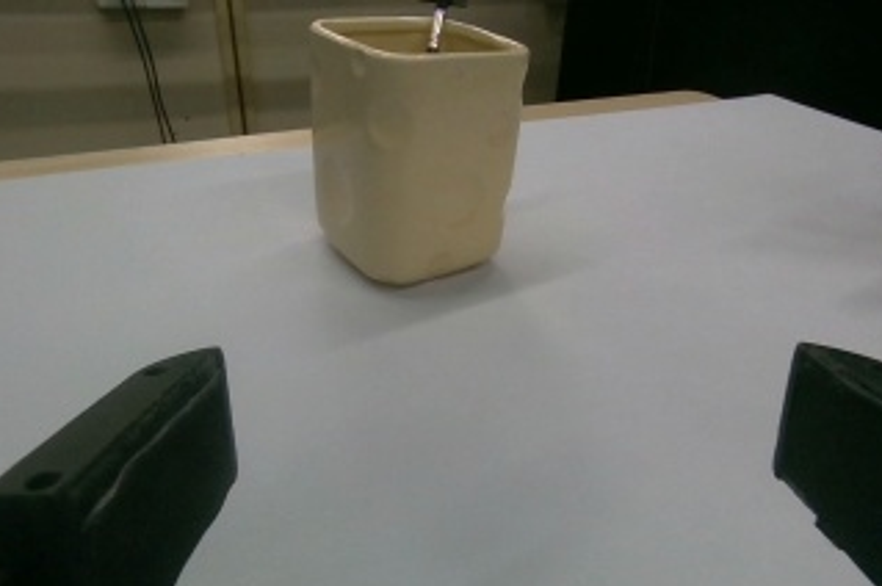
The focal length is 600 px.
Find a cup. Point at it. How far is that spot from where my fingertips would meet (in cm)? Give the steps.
Where the fingertips would meet: pixel (497, 371), depth ≈ 11.4 cm
Cup: pixel (413, 109), depth ≈ 24.1 cm
Ahead = object depth - fingertip depth = 24.1 - 11.4 = 12.7 cm
Right of the fingertips ≈ -2.3 cm
Down from the fingertips ≈ -9.7 cm
Total distance = sqrt(ahead^2 + right^2 + down^2) = sqrt(12.7^2 + (-2.3)^2 + (-9.7)^2) = 16.1 cm
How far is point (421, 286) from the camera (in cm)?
30.3
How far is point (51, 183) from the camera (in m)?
0.364
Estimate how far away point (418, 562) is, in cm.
18.0
